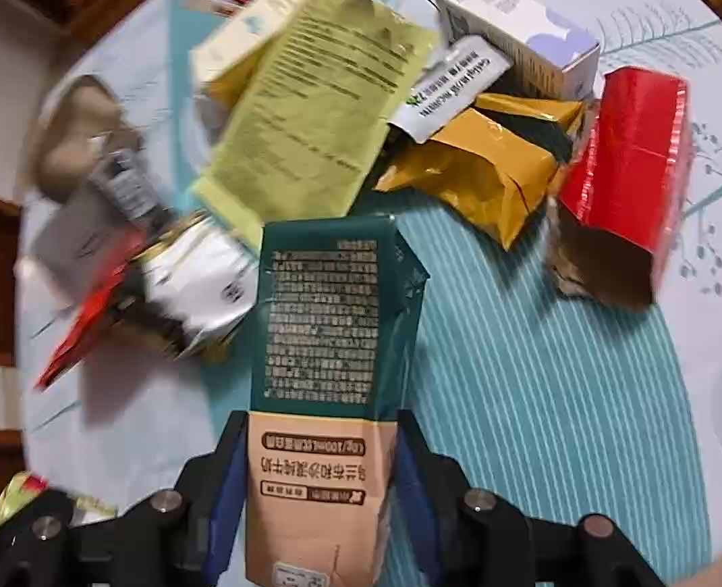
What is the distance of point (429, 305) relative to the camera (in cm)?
17.9

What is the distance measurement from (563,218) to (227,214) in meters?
0.18

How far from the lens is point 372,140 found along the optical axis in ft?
0.58

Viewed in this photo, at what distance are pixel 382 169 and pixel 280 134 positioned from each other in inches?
2.11

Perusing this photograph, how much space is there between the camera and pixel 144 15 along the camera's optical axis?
0.36 metres

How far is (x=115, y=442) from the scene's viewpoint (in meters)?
0.22

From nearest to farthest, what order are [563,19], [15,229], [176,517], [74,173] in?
[176,517]
[563,19]
[74,173]
[15,229]

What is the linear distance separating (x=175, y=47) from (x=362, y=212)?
276 mm

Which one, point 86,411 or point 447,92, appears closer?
point 447,92

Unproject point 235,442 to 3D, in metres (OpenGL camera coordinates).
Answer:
(-0.033, -0.039, -0.100)

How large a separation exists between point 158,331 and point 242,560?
12.8 centimetres

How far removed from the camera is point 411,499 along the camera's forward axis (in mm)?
91

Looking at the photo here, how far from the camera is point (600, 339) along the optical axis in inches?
5.97

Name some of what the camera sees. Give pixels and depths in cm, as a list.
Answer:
- red box (630,167): 12.1 cm
- gold bag (475,173): 16.3 cm

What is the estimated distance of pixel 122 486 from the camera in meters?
0.21

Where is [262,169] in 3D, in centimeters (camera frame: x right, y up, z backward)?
(-5.0, 6.5, -20.3)

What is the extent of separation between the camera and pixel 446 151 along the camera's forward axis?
0.17 meters

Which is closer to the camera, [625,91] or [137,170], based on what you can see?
[625,91]
